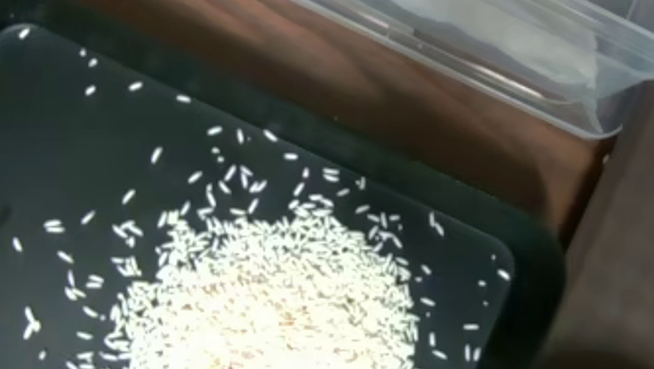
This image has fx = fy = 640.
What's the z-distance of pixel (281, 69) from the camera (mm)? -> 300
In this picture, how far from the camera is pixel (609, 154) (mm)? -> 293
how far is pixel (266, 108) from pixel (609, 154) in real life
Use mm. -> 163
